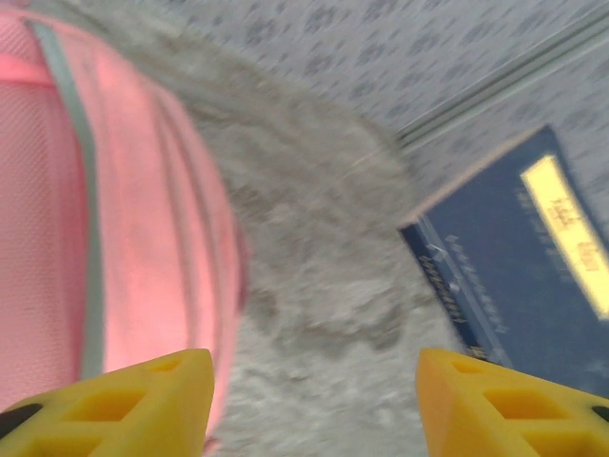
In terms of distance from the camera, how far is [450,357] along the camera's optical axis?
3.27 inches

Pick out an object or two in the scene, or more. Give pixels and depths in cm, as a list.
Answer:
- bag [57,238]: 16.2 cm
- dark blue book [533,267]: 18.3 cm

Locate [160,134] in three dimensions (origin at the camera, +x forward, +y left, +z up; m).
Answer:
(0.214, 0.086, 0.054)

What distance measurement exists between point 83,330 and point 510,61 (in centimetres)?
77.7

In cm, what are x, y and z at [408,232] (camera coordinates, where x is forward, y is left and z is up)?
(15.6, -4.2, -0.2)

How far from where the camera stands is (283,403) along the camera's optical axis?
0.386 metres

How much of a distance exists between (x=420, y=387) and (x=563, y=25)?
0.755 meters

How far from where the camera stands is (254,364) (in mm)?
379

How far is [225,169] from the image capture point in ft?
1.449

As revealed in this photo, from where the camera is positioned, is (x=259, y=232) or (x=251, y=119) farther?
(x=251, y=119)

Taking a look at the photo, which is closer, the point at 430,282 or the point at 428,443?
the point at 428,443

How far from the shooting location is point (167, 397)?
0.221 feet

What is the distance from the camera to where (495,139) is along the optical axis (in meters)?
0.714

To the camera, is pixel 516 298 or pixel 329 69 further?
pixel 329 69

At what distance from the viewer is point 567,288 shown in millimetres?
191

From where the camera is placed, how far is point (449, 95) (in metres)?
0.742

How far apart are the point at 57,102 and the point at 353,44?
0.496m

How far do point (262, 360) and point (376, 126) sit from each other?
529mm
